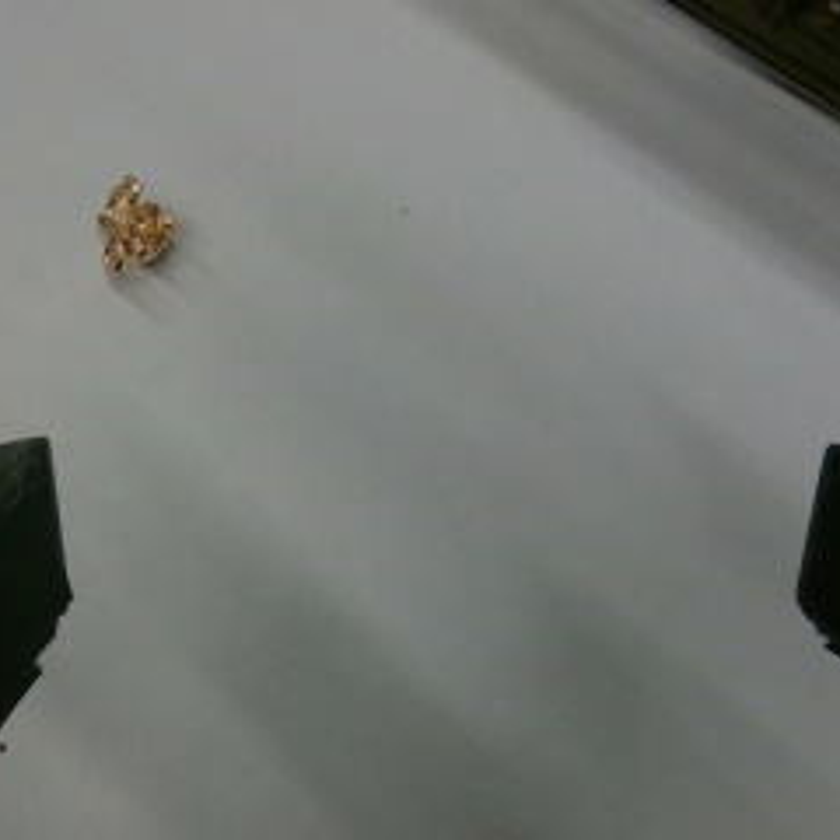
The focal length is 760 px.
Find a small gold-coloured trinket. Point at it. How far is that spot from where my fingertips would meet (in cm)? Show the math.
Where the fingertips would meet: at (426, 463), depth: about 11.2 cm
Small gold-coloured trinket: at (134, 225), depth: about 14.4 cm
Forward = object depth - fingertip depth = 14.4 - 11.2 = 3.2 cm
Right of the fingertips: about -5.3 cm
Down from the fingertips: about -4.3 cm
Distance = sqrt(forward^2 + right^2 + down^2) = sqrt(3.2^2 + (-5.3)^2 + (-4.3)^2) = 7.5 cm
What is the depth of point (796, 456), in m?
0.14
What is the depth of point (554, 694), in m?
0.12
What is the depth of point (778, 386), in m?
0.14
